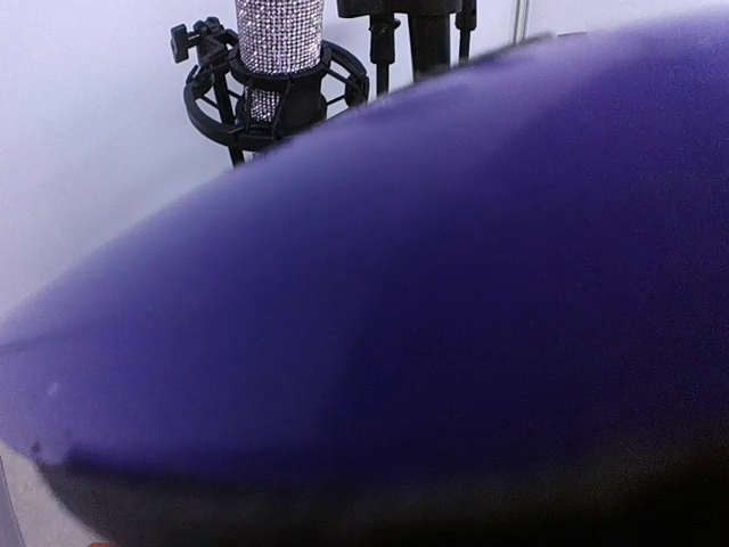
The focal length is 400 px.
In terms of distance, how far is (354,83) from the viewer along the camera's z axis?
19.7cm

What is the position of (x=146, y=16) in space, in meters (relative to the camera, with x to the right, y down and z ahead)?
(-0.234, -0.275, 0.324)

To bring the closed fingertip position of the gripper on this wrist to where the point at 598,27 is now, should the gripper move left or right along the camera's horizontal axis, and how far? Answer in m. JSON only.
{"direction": "right", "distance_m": 0.476}

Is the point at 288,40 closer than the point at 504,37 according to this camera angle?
Yes

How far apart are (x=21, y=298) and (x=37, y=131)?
0.708 ft

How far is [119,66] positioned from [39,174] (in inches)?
5.84

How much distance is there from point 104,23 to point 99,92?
0.253ft

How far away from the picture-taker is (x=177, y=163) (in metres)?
0.455

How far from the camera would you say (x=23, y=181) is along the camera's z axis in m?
0.322

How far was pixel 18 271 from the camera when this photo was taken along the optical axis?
365 mm

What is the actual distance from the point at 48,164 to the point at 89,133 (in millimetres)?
59

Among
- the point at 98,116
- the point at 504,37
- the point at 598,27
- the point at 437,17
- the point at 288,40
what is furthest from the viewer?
the point at 504,37

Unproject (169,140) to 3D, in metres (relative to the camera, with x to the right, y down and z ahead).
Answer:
(-0.238, -0.162, 0.431)

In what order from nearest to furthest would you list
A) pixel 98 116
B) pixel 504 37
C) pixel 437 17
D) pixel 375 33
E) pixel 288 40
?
pixel 288 40 → pixel 437 17 → pixel 375 33 → pixel 98 116 → pixel 504 37

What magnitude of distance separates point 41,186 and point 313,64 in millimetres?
378

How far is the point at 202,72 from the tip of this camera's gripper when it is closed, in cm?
19.7

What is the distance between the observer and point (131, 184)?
426 millimetres

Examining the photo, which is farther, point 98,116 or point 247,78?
point 98,116

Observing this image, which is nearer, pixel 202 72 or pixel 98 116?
pixel 202 72

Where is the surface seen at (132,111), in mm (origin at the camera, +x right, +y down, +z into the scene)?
(-263, -184, 376)

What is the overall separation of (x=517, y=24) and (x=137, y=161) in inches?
32.31

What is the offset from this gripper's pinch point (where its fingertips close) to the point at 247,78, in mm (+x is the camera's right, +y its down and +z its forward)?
(-57, -143, 75)

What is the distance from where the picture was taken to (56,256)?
397mm

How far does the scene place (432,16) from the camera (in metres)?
0.269

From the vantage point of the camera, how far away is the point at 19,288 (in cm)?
37.5

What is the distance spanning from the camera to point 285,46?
6.24 inches
